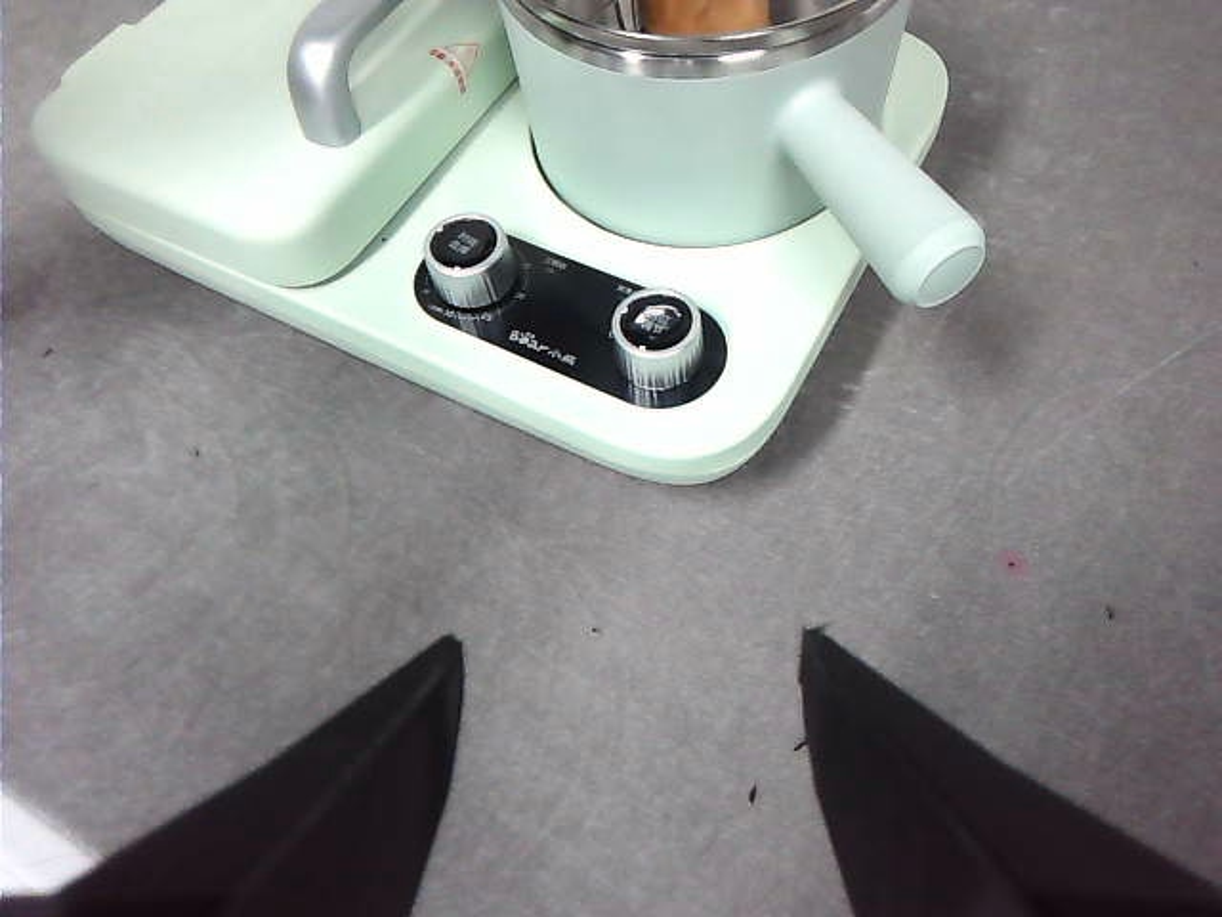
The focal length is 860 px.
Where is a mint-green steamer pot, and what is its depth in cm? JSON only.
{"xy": [701, 142], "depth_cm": 30.5}
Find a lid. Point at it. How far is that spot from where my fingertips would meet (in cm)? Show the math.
Where the fingertips would meet: pixel (633, 662), depth: about 12.3 cm
Lid: pixel (172, 132), depth: about 36.2 cm
Ahead = object depth - fingertip depth = 36.2 - 12.3 = 23.9 cm
Right of the fingertips: about -19.1 cm
Down from the fingertips: about -16.5 cm
Distance = sqrt(ahead^2 + right^2 + down^2) = sqrt(23.9^2 + (-19.1)^2 + (-16.5)^2) = 34.8 cm
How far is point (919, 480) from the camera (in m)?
0.352
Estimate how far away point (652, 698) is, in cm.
31.7
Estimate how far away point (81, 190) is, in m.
0.379
